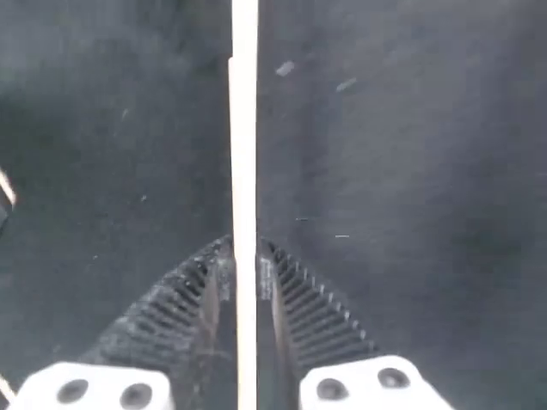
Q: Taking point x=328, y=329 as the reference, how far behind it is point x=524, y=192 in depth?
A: 6.4 cm.
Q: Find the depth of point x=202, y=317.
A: 9.8 cm.
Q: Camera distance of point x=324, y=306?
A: 10.1 cm.
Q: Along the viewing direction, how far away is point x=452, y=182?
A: 15.5 cm.
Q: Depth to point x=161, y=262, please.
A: 15.8 cm.
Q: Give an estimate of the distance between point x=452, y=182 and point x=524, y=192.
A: 3.0 cm.
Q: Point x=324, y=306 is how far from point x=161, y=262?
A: 8.2 cm.
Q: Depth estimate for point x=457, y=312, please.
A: 17.0 cm.
